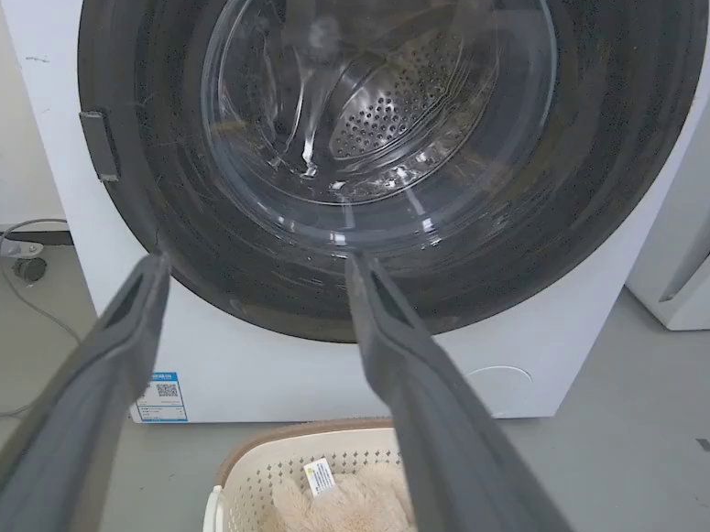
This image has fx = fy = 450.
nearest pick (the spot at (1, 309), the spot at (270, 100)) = the spot at (270, 100)
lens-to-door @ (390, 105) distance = 45 centimetres
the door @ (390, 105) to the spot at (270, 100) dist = 12 centimetres
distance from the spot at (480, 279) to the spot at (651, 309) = 61 centimetres
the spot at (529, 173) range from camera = 45 centimetres
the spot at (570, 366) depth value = 63 centimetres
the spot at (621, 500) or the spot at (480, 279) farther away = the spot at (621, 500)
